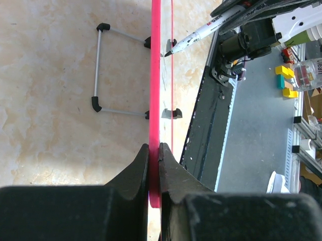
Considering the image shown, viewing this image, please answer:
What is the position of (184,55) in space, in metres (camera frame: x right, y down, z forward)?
(0.055, -0.152, 0.510)

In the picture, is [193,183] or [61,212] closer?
[61,212]

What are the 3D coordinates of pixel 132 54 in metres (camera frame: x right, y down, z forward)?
(-0.055, -0.125, 0.412)

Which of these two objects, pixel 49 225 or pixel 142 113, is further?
pixel 142 113

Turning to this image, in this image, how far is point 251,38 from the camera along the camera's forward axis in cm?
49.5

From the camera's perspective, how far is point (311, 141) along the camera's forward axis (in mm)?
880

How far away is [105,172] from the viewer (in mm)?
347

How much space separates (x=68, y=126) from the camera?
0.32 metres

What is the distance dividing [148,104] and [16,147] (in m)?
0.23

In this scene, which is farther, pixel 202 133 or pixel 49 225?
pixel 202 133

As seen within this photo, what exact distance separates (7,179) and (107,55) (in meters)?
0.24

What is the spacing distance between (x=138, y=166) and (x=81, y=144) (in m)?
0.25

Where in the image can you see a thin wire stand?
(97,70)

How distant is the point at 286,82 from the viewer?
82.8 cm

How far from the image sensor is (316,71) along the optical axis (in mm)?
828

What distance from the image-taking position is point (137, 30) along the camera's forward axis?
427mm

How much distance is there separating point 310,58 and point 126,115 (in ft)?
3.73

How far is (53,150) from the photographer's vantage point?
0.30 m
